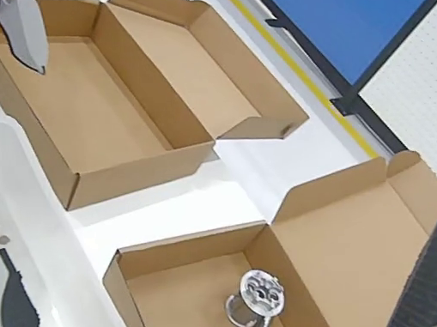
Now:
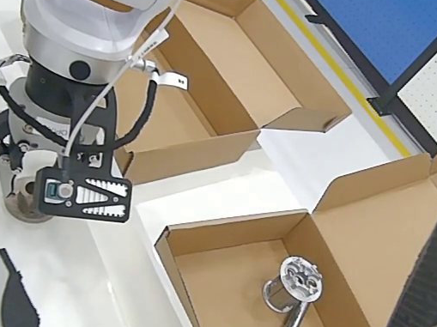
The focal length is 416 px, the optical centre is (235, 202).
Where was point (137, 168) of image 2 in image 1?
[85, 190]
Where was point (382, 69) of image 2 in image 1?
[343, 70]
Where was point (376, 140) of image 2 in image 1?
[342, 142]
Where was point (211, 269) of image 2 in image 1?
[168, 289]
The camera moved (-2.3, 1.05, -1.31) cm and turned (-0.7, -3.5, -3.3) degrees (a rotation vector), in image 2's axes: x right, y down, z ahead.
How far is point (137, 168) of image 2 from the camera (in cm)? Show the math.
Match in image 1: (85, 190)
Lens distortion: small
With the camera's turn undone = (85, 190) rotated by (0.7, 3.5, 3.3) degrees = (114, 177)
Disparity in x = 114 − 137 = -23 px
Pixels from centre = 114 − 235 = -121 px
Depth = (focal length × move right − pixels from centre × move ahead) / disparity = (416 × (-2.3) − (-121) × (-1.31)) / (-23) = (-956.8 − 158.51) / (-23) = -1115.31 / (-23) = 48.5 cm
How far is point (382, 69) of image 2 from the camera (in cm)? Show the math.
Match in image 1: (343, 70)
Lens distortion: small
With the camera's turn undone = (343, 70) rotated by (0.7, 3.5, 3.3) degrees = (379, 69)
Disparity in x = 379 − 382 = -3 px, too small to triangulate
Estimated depth ≈ 222.8 cm
